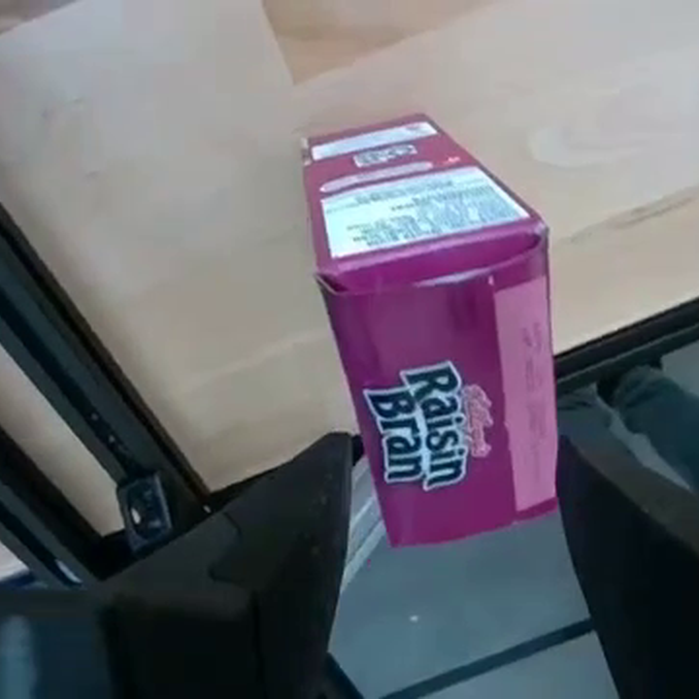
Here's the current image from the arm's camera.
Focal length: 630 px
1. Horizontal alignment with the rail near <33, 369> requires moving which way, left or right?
left
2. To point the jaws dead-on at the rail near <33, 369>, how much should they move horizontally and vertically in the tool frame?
left by 14.7 centimetres; down by 2.8 centimetres
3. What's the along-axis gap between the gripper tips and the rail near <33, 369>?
11.6 centimetres
